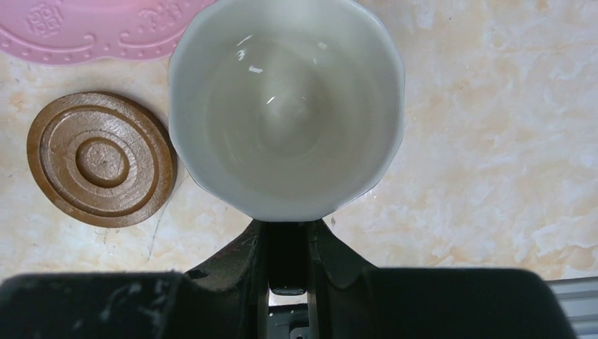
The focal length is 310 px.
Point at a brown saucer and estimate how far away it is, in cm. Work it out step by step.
Pixel: (102, 155)
Edges: (28, 159), (175, 159)
Size in pixels = 175 - 28 = 147 px
True size ≈ 11.1 cm
Distance from the camera = focal length × true size / size in pixels = 310 × 11.1 / 147 = 23.4 cm
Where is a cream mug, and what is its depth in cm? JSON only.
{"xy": [287, 70], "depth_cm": 12.7}
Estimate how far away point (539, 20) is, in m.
0.223
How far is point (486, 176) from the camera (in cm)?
26.0
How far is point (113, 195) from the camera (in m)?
0.245
